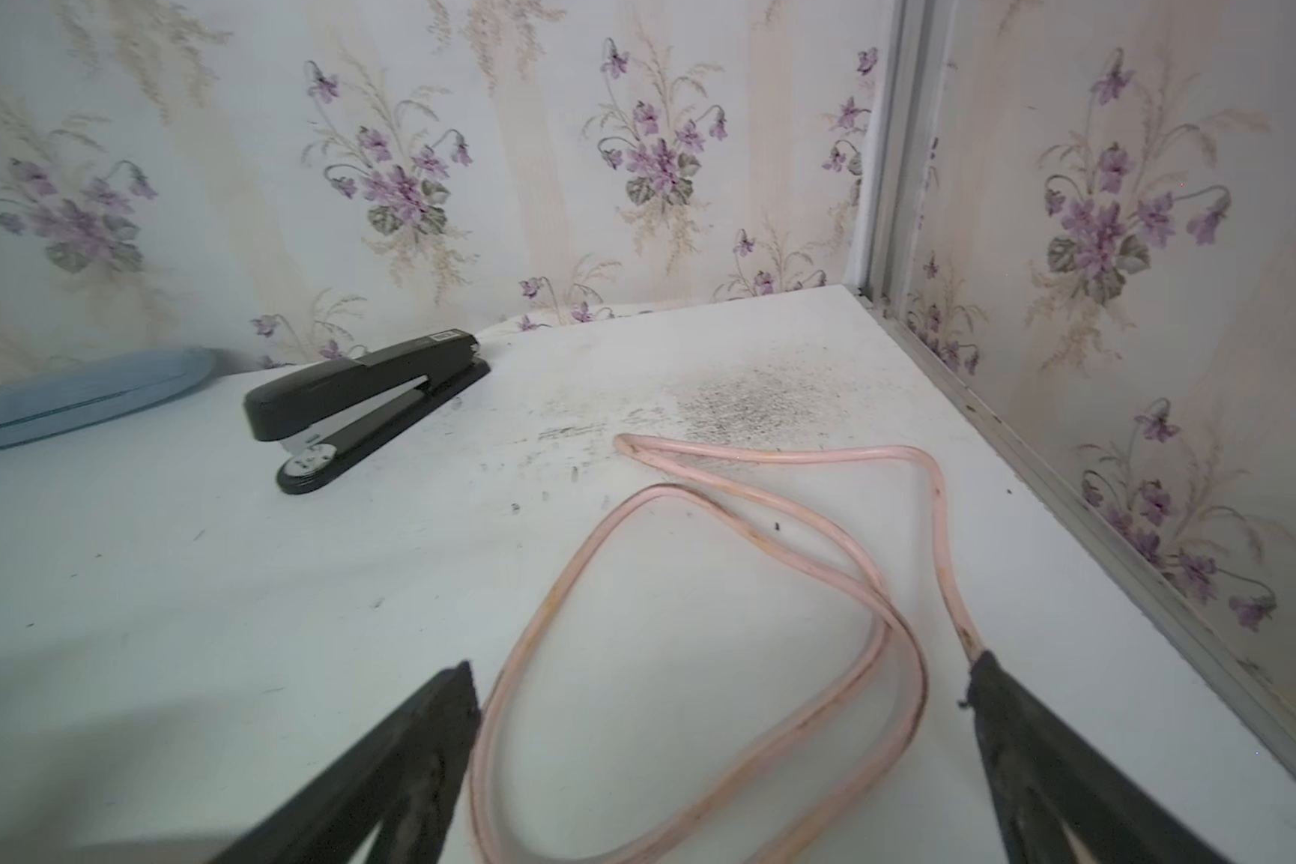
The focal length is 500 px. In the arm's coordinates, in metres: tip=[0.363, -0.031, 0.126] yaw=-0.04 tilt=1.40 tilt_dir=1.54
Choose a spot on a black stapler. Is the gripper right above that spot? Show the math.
Black stapler: pixel (341, 406)
Spot straight below the gripper: below the image
Error right in the image ≈ -0.247 m
Error up in the image ≈ 0.215 m
Image right, in the arm's axes = (cos(yaw), sin(yaw)) = (cos(-0.04), sin(-0.04)) = (0.999, -0.040)
Image up, in the arm's axes = (-sin(yaw), cos(yaw)) = (0.040, 0.999)
Move = error right × image right + error up × image up = -0.247 × (0.999, -0.040) + 0.215 × (0.040, 0.999) = (-0.238, 0.225) m
New position = tip + move = (0.363, -0.031) + (-0.238, 0.225) = (0.125, 0.194) m
Distance to move = √((-0.238)² + 0.225²) = 0.328 m
Lined up (within 0.02 m)? 0.328 ≥ 0.02, so no
